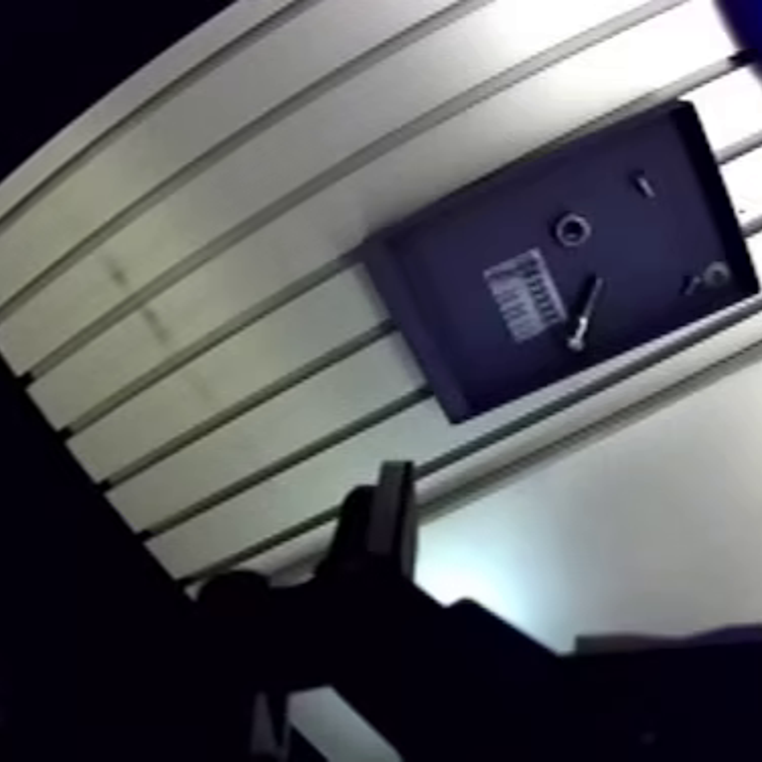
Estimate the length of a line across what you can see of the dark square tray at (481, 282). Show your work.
Real size ≈ 21.0 cm
Edges: (401, 330), (723, 192)
Size in the image = √((723 − 401)² + (330 − 192)²) = 350 px
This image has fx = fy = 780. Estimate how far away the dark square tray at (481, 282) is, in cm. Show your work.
Depth = focal length × real size ÷ size in the image = 780 × 21.0 ÷ 350 = 46.8 cm
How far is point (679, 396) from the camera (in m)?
0.499
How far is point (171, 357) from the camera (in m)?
0.501
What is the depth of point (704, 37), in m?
0.413
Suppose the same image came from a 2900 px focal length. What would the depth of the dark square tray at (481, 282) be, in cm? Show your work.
Depth = focal length × real size ÷ size in the image = 2900 × 21.0 ÷ 350 = 174.0 cm
